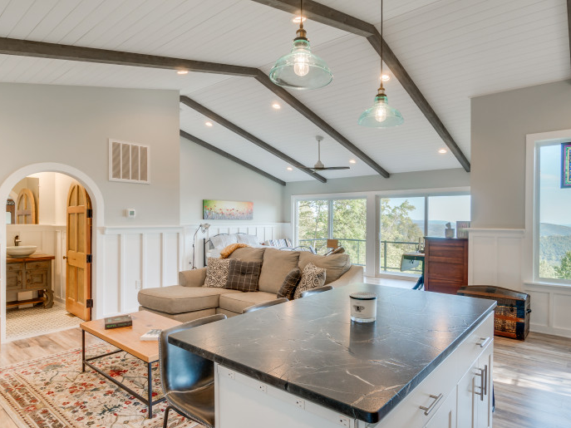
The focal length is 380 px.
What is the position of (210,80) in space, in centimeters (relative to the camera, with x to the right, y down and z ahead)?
(-105, -192, 560)

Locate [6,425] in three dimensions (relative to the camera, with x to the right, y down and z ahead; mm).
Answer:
(-1855, 1418, 2614)

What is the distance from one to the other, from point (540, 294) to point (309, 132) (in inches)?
187

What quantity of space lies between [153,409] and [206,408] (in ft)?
4.40

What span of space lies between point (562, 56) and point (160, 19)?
4.01 metres

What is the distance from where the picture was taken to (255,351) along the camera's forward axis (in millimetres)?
1332

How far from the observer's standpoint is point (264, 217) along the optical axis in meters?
10.5

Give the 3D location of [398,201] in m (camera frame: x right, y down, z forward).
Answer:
(2.73, -0.29, 8.80)

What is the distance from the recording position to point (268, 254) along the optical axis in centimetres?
496

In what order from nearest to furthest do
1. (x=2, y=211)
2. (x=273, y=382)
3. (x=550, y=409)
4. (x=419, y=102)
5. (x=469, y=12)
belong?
(x=273, y=382) < (x=550, y=409) < (x=469, y=12) < (x=2, y=211) < (x=419, y=102)

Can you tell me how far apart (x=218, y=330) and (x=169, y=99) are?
4.96 metres

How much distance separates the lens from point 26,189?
272 inches

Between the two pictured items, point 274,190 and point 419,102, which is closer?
point 419,102

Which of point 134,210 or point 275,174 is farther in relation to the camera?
point 275,174

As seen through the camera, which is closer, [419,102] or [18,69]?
[18,69]

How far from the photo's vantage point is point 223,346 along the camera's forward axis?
55.5 inches

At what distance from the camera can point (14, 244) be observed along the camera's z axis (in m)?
6.40

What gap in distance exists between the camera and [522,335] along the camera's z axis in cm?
397

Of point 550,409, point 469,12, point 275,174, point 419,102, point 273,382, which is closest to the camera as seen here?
point 273,382

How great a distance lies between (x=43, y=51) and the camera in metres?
3.57

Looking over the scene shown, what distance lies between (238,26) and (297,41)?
195 centimetres

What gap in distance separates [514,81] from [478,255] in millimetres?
2151

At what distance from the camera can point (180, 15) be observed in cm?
338
